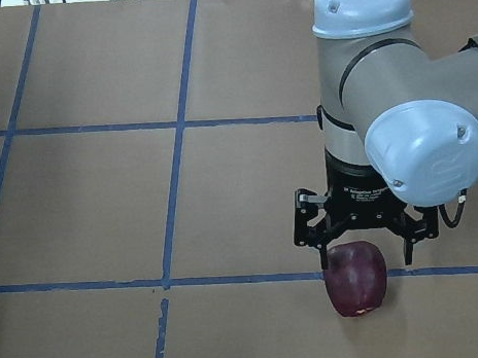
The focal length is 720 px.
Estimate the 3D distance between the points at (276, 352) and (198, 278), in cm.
14.5
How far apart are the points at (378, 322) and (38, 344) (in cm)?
41.1
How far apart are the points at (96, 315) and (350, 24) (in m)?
0.52
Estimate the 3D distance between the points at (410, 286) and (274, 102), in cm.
33.6
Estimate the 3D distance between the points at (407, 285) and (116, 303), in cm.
36.0
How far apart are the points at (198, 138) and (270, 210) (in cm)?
15.7
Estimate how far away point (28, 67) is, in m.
1.05
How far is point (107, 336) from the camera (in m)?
0.87
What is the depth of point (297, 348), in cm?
84.8
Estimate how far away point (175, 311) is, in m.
0.88
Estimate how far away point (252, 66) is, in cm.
103.3
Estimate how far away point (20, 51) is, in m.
1.06
